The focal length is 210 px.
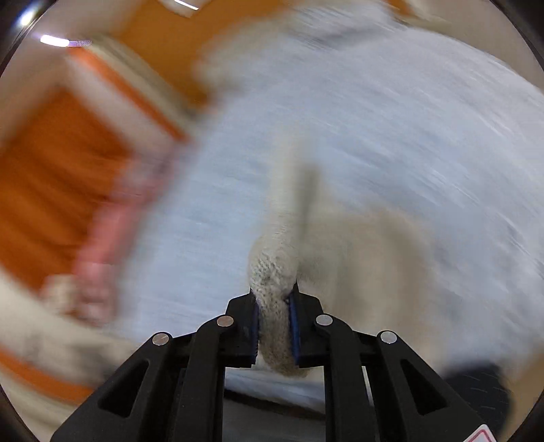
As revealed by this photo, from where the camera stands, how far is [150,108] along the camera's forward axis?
63.56 inches

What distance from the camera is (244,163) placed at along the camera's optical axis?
0.58 metres

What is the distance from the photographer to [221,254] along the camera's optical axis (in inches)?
17.37

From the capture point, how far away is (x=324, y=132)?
0.46 m

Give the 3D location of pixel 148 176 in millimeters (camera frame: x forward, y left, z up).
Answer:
(1759, 1219, 514)

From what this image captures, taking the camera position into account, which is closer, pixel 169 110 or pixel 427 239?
pixel 427 239

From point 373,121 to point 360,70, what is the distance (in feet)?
1.15

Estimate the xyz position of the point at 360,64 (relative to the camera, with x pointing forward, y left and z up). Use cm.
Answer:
(56.5, -32.7, 61.9)

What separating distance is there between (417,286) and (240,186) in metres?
0.45

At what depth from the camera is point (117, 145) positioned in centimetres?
180.7

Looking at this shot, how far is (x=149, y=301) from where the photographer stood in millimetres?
536

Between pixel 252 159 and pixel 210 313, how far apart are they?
0.41 m

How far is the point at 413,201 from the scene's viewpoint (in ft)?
0.89

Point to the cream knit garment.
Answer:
(272, 272)

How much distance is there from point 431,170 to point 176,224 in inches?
27.24

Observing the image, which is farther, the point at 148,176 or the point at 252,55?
the point at 148,176

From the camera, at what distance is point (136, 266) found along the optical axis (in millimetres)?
696

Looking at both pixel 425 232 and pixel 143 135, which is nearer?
pixel 425 232
